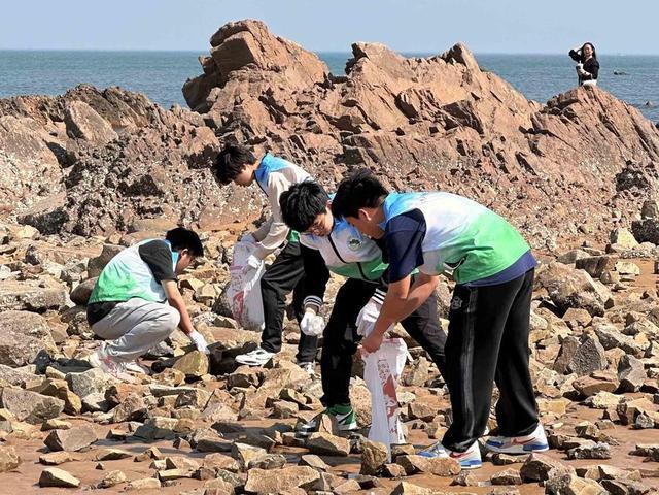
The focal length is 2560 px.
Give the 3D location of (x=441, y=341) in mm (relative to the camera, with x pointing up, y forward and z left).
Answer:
(-493, 13375, -584)

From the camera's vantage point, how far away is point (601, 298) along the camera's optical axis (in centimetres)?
2319

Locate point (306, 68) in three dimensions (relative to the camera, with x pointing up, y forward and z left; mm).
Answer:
(2982, 42687, 387)

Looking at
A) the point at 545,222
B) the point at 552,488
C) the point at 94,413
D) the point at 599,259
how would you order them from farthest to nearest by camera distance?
the point at 545,222
the point at 599,259
the point at 94,413
the point at 552,488

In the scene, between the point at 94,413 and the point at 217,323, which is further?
the point at 217,323

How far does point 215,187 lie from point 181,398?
18.1 meters

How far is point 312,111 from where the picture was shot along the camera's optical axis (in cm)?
3725

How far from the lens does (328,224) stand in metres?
12.8

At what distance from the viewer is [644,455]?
1260cm

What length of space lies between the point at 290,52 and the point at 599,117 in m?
5.34

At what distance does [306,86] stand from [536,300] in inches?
714

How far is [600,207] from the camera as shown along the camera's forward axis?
118 ft

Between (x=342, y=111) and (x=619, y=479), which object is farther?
(x=342, y=111)

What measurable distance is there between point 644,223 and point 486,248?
70.2 ft

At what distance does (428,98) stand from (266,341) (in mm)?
21274

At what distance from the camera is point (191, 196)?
33.1 meters

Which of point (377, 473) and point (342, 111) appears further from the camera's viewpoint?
point (342, 111)

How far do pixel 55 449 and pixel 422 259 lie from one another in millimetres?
2695

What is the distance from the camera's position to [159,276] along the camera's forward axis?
1706cm

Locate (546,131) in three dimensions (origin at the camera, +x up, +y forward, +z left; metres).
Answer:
(1.79, 39.50, -3.35)

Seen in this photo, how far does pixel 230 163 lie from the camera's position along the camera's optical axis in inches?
672

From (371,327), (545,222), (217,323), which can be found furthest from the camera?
(545,222)

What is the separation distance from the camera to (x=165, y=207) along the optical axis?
32.4 m
